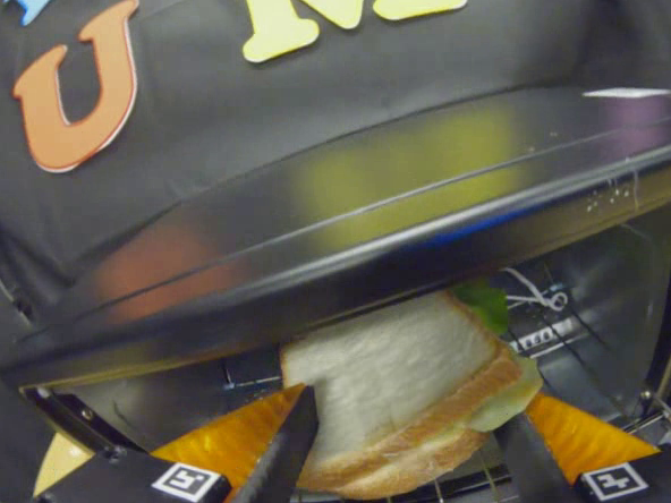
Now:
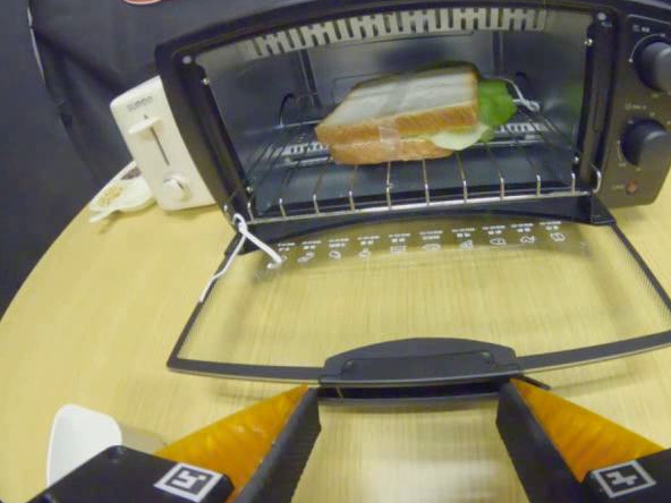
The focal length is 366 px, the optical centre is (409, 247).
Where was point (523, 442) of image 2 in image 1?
on the gripper
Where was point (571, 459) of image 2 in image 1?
on the gripper
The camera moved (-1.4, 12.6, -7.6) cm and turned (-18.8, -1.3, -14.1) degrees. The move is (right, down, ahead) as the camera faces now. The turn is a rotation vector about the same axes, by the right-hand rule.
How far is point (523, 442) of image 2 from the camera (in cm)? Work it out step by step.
In image 1: it moves with the camera, so can't triangulate
Estimated depth ≈ 10.4 cm
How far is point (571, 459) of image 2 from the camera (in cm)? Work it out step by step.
In image 1: it moves with the camera, so can't triangulate
Estimated depth ≈ 7.8 cm
